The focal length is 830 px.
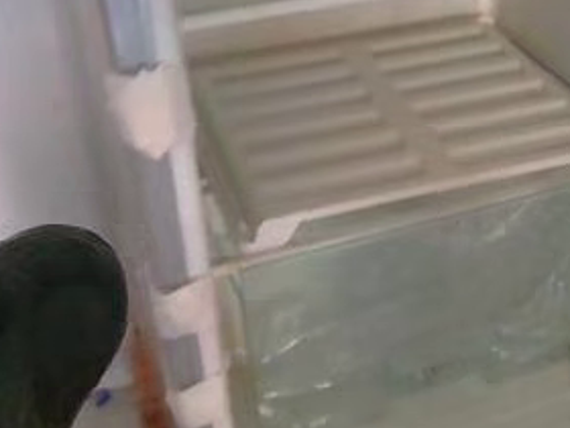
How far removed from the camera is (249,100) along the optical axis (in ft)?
2.220

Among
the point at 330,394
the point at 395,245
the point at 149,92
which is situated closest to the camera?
the point at 149,92

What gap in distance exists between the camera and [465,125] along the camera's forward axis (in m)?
0.621

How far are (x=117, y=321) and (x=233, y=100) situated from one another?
1.922ft

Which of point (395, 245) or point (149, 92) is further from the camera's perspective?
point (395, 245)

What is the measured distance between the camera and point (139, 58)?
0.323m

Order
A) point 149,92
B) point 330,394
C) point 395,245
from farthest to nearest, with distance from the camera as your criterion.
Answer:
point 330,394 > point 395,245 > point 149,92

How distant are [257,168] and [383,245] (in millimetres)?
107

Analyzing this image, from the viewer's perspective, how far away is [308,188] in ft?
1.910

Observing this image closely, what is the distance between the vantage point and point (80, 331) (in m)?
0.092

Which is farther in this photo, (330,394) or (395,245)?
(330,394)

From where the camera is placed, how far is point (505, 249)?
63.4cm

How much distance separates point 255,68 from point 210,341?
1.078 feet

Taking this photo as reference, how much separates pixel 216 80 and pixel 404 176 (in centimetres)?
20.5

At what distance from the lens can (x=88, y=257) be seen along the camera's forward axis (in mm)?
96

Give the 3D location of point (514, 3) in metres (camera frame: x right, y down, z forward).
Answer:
(0.207, -0.190, 0.742)

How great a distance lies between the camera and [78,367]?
93 mm

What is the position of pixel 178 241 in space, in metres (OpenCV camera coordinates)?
(-0.050, 0.013, 0.393)

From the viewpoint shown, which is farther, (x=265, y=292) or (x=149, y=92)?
(x=265, y=292)

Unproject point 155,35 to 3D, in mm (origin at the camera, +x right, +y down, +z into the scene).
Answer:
(-49, -68, 319)

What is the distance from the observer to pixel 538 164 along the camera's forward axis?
0.580 meters

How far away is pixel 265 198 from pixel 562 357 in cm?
34.0
